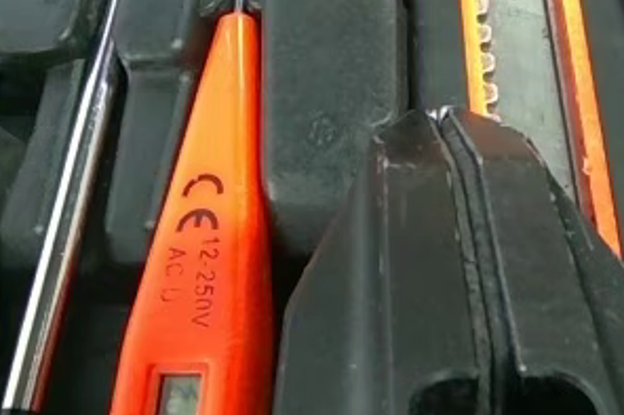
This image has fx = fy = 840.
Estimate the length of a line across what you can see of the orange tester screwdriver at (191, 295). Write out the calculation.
Real span ≈ 1.7 cm
Endpoints: (140, 287), (271, 309)
Span in the image = √((271 - 140)² + (309 - 287)²) = 133 px
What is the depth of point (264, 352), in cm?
10.3
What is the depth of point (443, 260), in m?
0.065
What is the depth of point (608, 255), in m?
0.074
